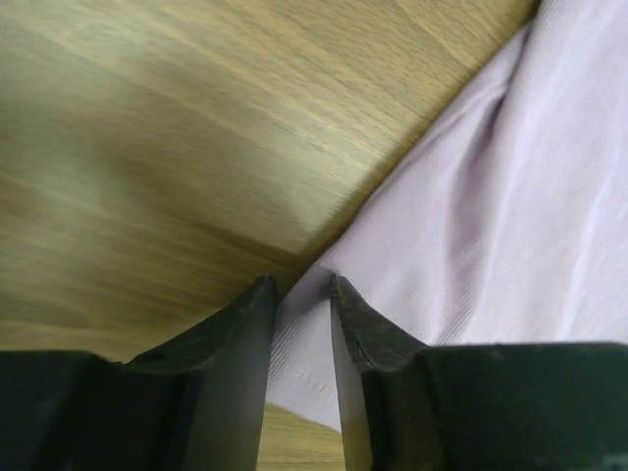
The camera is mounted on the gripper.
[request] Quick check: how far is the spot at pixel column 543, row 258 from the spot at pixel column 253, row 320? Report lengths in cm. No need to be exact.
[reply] 18 cm.
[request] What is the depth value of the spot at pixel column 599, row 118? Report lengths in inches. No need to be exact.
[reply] 7 in.
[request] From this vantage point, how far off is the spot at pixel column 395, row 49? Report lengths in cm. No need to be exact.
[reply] 14 cm.
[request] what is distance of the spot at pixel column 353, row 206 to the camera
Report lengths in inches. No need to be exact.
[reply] 6 in.
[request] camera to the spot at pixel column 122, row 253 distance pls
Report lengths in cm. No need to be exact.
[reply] 13 cm.
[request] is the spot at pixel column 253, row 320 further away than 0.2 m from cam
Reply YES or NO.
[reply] NO.
